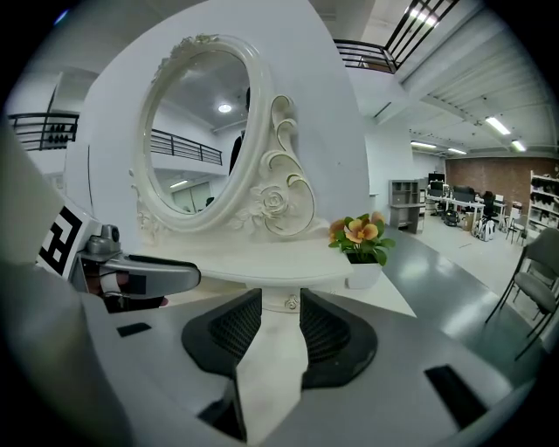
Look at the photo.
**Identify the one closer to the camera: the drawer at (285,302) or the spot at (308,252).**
The drawer at (285,302).

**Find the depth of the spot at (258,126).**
About 23.3cm.

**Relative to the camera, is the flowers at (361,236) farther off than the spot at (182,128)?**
No.

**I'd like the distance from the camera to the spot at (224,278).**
About 19.9cm.

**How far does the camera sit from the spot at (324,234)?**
About 28.1cm.

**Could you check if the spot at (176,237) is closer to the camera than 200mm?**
No.

